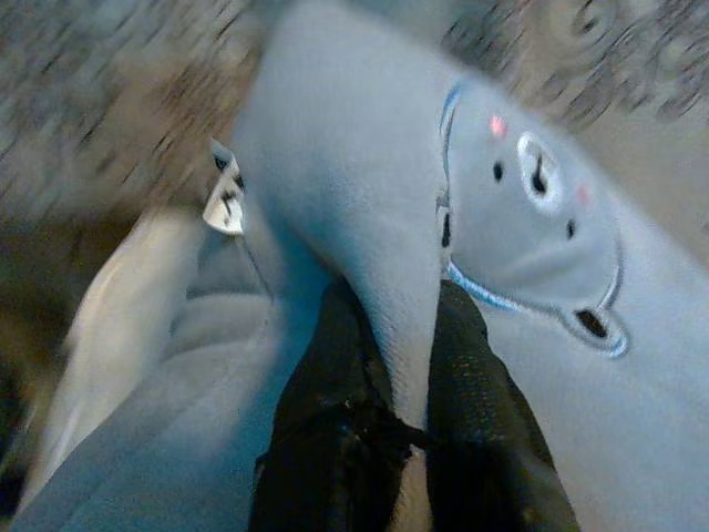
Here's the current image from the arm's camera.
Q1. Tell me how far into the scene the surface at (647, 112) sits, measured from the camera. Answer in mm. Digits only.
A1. 323

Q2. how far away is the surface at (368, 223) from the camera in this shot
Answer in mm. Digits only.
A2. 77

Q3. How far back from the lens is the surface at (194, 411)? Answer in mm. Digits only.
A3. 91

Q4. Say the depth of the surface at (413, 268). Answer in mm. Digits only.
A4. 74

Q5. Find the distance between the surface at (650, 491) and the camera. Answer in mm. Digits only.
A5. 92

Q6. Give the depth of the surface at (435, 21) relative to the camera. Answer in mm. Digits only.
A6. 257

